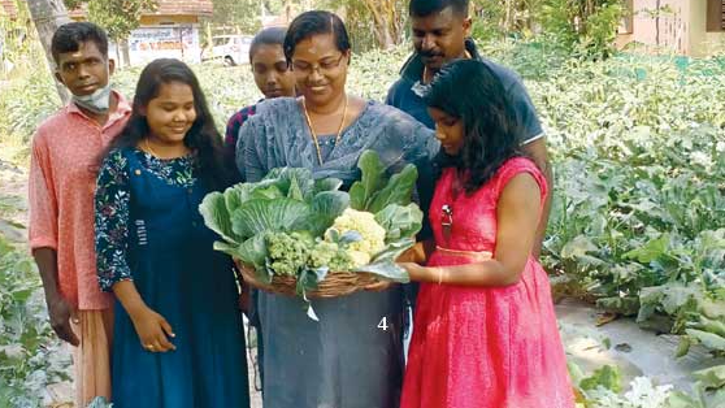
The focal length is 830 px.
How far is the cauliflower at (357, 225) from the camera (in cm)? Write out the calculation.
Edges: (344, 210), (374, 256)
Physical size: about 13.5 cm
Apparent size = sqrt((374 - 344)^2 + (256 - 210)^2) = 55 px
Distance from the camera = focal length * physical size / apparent size = 830 * 13.5 / 55 = 203.7 cm
